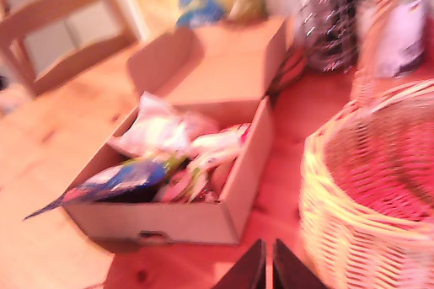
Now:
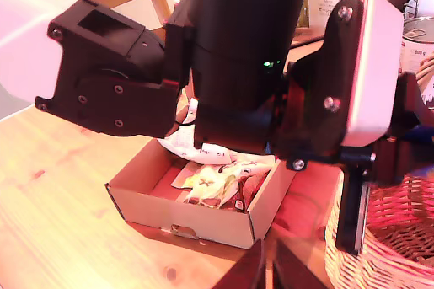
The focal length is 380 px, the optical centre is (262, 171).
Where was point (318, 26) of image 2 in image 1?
[277, 10]
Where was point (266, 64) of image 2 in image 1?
moved
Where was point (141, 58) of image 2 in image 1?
moved
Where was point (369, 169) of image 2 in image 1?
moved
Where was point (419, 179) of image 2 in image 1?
[395, 142]
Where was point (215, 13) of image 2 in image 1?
moved
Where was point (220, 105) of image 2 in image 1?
moved
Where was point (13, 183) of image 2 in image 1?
out of view
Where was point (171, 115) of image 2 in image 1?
moved
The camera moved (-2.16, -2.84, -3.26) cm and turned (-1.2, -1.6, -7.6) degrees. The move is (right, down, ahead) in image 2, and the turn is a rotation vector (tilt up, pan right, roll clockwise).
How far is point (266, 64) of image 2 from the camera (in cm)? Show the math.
Same point in image 1: it moved, so can't triangulate
Depth by eye ≈ 20.3 cm
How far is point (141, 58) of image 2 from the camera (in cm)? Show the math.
Same point in image 1: it moved, so can't triangulate
Depth by eye ≈ 21.3 cm
